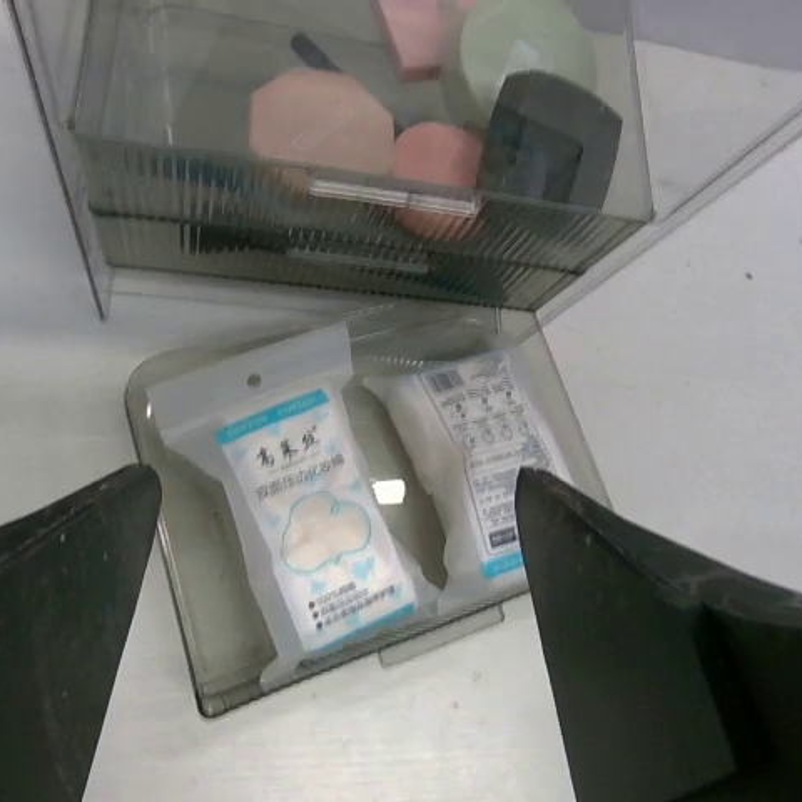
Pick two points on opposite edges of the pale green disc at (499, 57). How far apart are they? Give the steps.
True size: about 6.7 cm
Endpoints: (441, 77), (584, 30)
Size in pixels = sqrt((584 - 441)^2 + (77 - 30)^2) = 151 px
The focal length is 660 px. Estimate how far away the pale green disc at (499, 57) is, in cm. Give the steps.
Distance from the camera = focal length * true size / size in pixels = 660 * 6.7 / 151 = 29.3 cm
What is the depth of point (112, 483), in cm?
13.0
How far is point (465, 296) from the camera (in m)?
0.361
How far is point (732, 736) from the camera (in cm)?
6.3
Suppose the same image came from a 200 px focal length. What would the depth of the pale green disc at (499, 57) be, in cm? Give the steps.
Distance from the camera = focal length * true size / size in pixels = 200 * 6.7 / 151 = 8.9 cm
